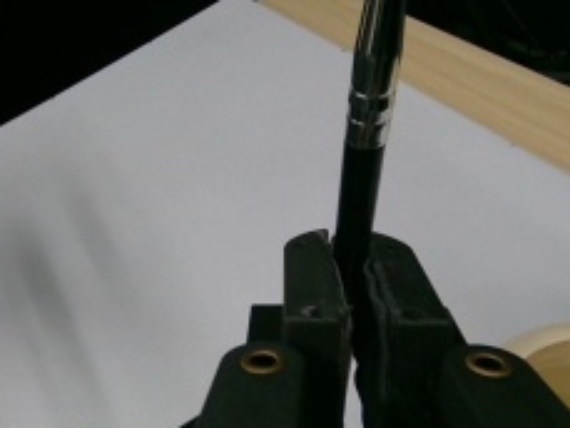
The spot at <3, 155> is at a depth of 54.7 cm.
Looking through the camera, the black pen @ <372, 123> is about 8.5 cm away.
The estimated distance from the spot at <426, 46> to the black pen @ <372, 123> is 49.0 cm.
